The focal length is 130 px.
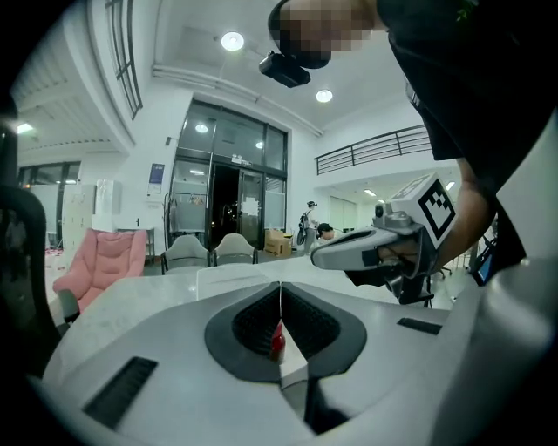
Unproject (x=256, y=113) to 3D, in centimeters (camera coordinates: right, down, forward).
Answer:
(-87.0, -386.3, 397.0)

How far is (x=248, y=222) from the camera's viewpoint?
421.4 centimetres

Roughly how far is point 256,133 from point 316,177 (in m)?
3.119

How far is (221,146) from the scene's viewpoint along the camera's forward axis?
357.4 centimetres

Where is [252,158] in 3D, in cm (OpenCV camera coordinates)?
(-97.8, -210.0, 425.0)

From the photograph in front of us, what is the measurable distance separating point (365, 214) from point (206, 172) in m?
8.237

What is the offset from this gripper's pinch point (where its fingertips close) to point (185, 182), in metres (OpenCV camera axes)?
(-2.574, -1.049, 2.895)

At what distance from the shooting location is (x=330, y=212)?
6440mm

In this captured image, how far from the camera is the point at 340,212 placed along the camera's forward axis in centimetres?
709.4

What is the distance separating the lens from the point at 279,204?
4998 mm

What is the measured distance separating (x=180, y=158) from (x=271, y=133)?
135.72 inches

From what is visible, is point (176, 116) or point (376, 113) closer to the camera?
point (176, 116)

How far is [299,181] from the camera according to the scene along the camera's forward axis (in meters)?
5.130

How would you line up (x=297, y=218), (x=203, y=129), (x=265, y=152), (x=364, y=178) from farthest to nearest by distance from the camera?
(x=297, y=218) → (x=265, y=152) → (x=364, y=178) → (x=203, y=129)

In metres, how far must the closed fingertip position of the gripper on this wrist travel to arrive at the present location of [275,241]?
3.995

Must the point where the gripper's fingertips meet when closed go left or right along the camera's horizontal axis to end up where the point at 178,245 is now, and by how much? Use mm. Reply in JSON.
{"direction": "left", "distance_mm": 1276}

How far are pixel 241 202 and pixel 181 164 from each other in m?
2.069

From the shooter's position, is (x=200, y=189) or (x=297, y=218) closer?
(x=200, y=189)

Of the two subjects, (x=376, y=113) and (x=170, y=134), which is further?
(x=376, y=113)

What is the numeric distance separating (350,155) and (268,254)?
4.705 meters

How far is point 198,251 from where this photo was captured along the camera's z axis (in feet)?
4.921

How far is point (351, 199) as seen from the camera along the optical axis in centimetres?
710.7

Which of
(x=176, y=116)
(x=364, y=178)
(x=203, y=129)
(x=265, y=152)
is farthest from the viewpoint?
(x=265, y=152)

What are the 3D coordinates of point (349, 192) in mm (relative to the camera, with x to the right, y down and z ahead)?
(3437, -1374, 6067)

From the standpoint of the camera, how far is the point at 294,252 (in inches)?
171.02

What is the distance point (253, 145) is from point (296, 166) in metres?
1.838

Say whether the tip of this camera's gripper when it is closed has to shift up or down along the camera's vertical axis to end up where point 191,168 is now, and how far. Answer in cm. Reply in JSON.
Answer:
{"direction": "up", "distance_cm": 146.4}
